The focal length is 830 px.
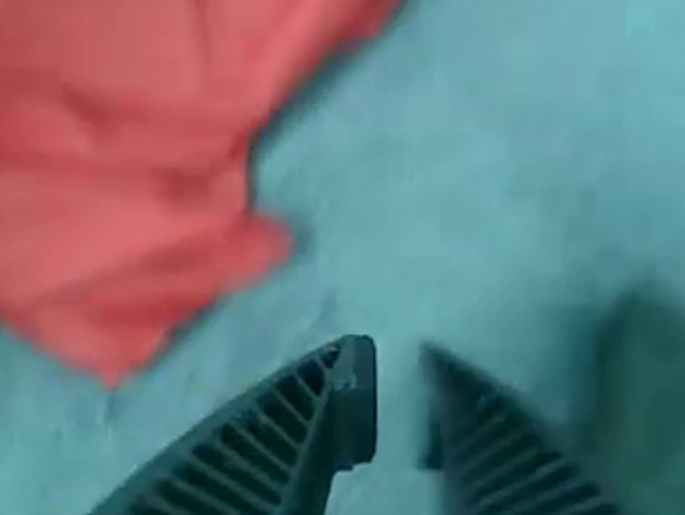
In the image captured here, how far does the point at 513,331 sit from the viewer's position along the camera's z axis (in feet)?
1.054

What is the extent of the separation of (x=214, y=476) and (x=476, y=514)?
30 millimetres

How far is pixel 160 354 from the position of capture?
0.986 feet

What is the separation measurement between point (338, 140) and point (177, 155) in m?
0.061

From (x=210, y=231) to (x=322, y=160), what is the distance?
0.173 feet

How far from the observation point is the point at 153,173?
1.015 feet

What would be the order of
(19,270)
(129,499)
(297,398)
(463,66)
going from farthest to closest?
1. (463,66)
2. (19,270)
3. (297,398)
4. (129,499)

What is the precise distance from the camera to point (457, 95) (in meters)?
0.342

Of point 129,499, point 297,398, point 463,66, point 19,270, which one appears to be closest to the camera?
point 129,499

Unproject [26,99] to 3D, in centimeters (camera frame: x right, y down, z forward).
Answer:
(-11.0, -5.6, 30.8)

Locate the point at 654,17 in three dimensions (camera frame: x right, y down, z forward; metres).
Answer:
(0.144, -0.111, 0.370)

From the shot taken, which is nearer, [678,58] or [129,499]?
[129,499]

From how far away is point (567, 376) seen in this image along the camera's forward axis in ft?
1.052

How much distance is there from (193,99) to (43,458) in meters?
0.134

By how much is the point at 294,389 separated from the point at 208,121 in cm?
21.3

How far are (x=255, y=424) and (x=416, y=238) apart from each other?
0.218m

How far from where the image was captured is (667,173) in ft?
1.147

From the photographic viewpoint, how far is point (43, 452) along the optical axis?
0.288 m

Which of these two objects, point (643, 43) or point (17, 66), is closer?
point (17, 66)

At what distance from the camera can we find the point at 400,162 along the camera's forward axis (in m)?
0.331

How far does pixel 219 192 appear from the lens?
0.312 meters

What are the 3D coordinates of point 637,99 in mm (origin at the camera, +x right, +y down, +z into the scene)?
(130, -70, 357)

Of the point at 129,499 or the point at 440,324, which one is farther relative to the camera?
the point at 440,324
